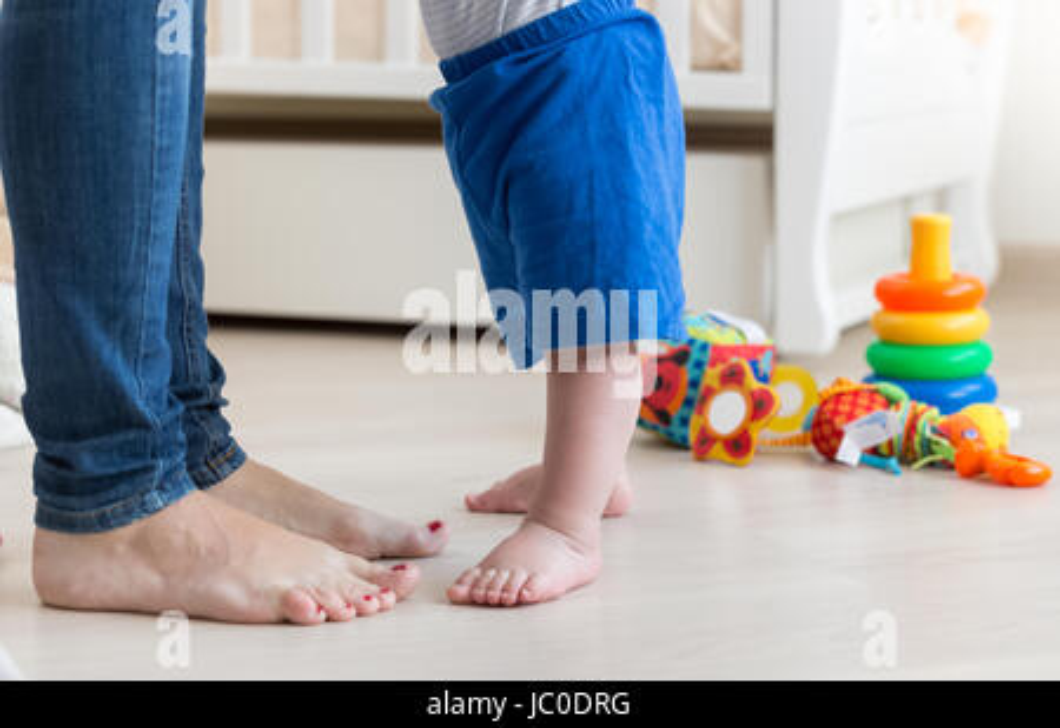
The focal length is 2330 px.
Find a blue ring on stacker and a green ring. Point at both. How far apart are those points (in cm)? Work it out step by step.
Blue ring on stacker: pixel (948, 392), depth ≈ 209.6 cm
Green ring: pixel (931, 361), depth ≈ 210.1 cm
Difference in the image plane ≈ 3.1 cm
Depth difference = 210.1 - 209.6 = 0.5 cm
Straight-line distance = √(difference in the image plane² + depth difference²) = √(3.1² + 0.5²) = 3.1 cm
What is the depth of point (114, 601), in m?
1.62
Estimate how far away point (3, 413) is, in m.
2.11
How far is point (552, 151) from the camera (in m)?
1.64
